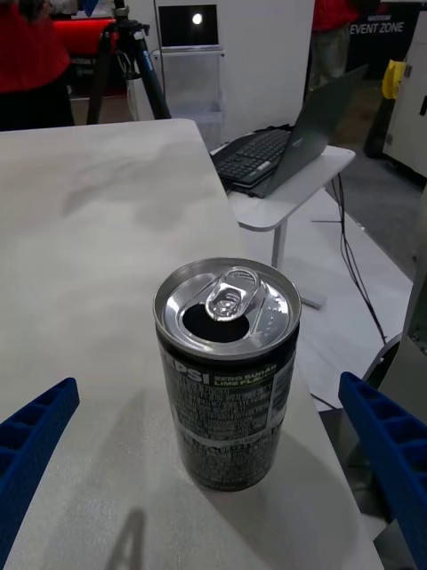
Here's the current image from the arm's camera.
Operator: How wide do my fingers need to spread to hold the black can?
Robot: 0.048 m.
Operator: Find the distance between the black can and the camera.
Robot: 0.110 m.
